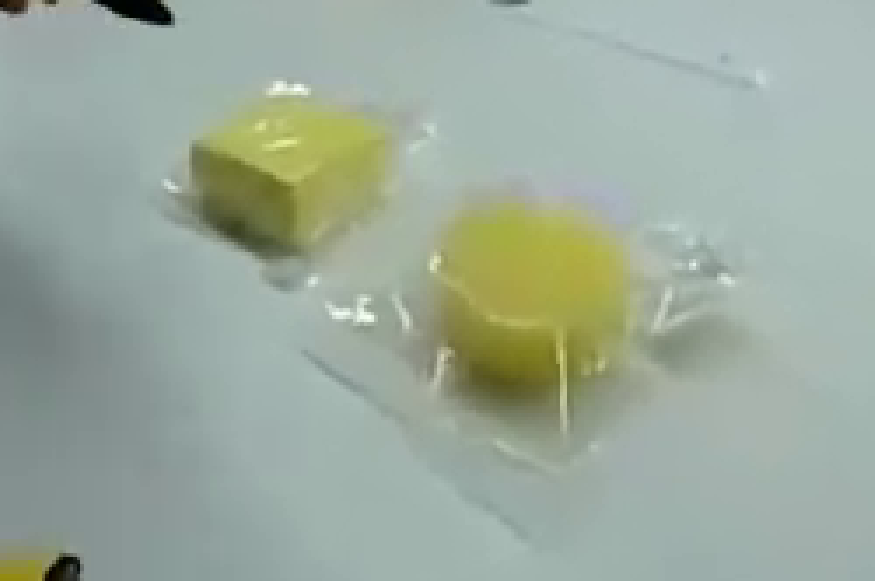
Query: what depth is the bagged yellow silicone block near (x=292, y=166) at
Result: Around 34.5 centimetres.
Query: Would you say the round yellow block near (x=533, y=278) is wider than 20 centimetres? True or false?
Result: false
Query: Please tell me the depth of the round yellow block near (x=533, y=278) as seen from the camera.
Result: I'd say 28.1 centimetres.
